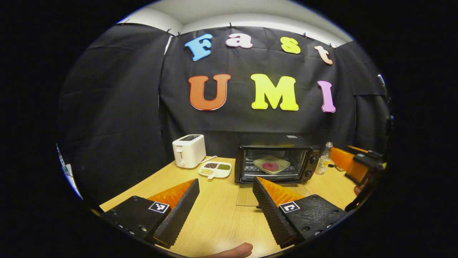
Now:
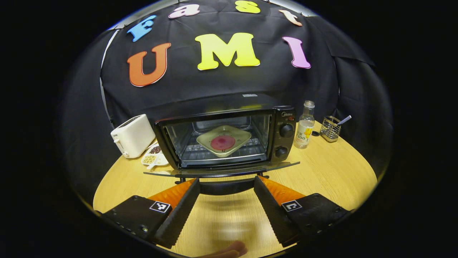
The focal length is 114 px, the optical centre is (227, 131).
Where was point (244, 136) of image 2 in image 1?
[285, 164]
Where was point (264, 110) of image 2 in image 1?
[303, 148]
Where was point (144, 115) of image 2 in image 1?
[202, 136]
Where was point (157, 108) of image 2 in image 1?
[212, 132]
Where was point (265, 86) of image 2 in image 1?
[300, 129]
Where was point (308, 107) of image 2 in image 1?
[328, 146]
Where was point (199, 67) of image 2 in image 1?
[252, 106]
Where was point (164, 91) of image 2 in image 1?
[221, 119]
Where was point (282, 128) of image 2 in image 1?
[312, 158]
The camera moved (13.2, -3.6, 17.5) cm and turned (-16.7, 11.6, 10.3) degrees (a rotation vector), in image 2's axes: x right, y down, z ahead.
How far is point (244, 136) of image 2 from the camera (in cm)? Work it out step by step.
Same point in image 1: (285, 164)
Lens distortion: too large to triangulate
Estimated depth ≈ 36.9 cm
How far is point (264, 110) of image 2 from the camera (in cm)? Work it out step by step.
Same point in image 1: (303, 148)
Lens distortion: too large to triangulate
Estimated depth ≈ 22.9 cm
